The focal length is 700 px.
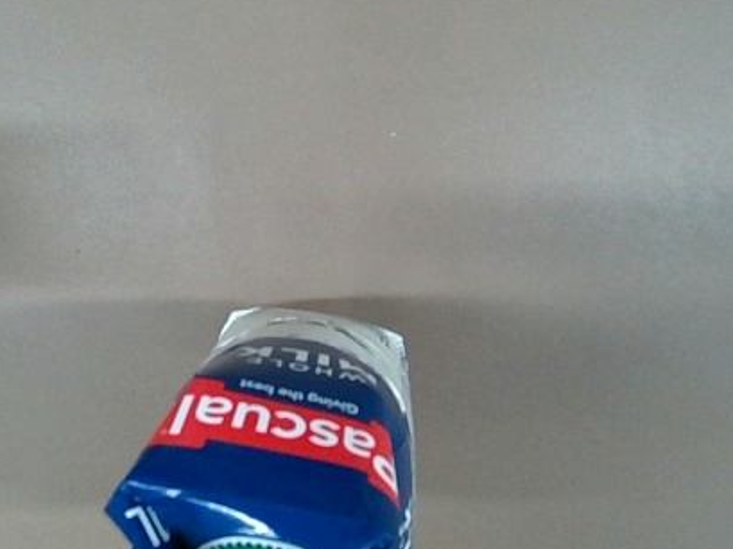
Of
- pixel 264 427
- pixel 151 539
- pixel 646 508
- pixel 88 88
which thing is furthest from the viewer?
pixel 646 508

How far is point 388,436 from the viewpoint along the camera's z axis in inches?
6.28

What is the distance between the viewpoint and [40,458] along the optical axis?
33.5cm

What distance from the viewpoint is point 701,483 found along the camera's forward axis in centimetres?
37.1

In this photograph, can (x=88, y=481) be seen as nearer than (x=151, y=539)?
No

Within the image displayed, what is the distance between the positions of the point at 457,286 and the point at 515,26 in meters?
0.125

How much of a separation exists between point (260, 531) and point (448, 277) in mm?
233

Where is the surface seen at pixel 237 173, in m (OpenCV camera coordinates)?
(-0.062, -0.048, 0.328)

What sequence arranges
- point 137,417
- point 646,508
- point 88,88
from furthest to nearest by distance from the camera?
point 646,508 > point 137,417 > point 88,88

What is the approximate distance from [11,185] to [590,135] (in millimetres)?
277

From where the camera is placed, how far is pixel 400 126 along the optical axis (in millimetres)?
333

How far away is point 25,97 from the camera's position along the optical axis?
0.314 m

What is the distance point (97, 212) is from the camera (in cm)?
32.4

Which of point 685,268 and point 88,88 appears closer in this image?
point 88,88

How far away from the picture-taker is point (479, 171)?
0.340 m

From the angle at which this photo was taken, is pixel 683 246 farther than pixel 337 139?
Yes

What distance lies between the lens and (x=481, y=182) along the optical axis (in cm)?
34.0

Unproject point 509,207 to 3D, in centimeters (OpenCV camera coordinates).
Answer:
(6.9, -3.2, 34.3)

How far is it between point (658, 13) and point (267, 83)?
187 mm

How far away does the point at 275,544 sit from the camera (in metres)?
0.124

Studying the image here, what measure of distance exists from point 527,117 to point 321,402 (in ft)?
0.730

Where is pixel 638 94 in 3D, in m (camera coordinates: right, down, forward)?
(0.129, -0.086, 0.343)

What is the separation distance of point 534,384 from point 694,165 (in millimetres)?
131
